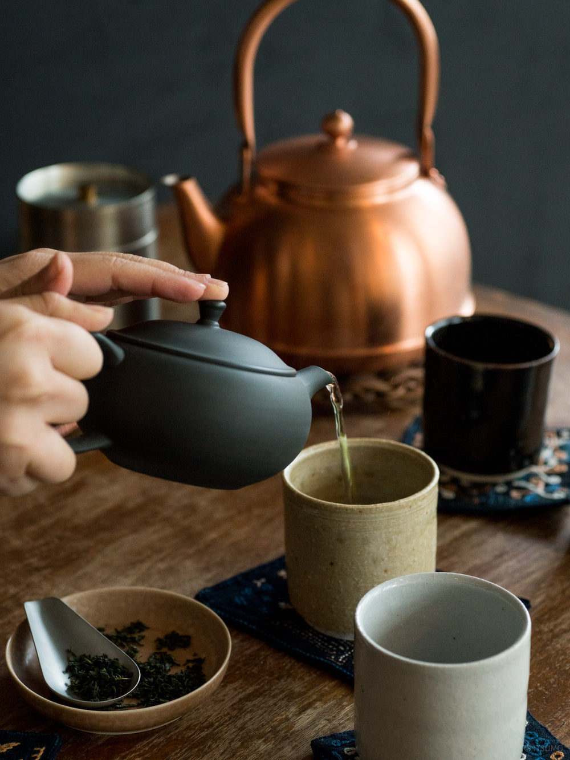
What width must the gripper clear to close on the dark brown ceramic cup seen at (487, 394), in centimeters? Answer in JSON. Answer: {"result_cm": 7.7}
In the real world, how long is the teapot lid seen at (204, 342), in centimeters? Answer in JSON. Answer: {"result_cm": 8.6}
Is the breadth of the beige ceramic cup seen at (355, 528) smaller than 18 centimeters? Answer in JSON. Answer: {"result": true}
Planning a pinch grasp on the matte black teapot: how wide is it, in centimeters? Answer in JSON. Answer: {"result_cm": 10.1}
